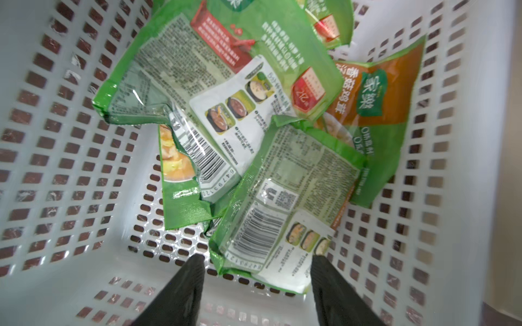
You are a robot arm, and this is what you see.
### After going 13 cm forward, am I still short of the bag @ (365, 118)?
No

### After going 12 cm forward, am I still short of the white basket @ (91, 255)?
No

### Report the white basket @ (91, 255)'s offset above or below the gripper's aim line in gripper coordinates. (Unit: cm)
5.5 cm down

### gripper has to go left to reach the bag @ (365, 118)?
No

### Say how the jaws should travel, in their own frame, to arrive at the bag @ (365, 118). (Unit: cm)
9.7 cm to the right, then 4.6 cm up, then 10.2 cm forward

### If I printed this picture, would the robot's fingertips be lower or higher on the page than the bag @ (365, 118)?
Lower

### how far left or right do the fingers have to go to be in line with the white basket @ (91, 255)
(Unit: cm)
14.8 cm to the left

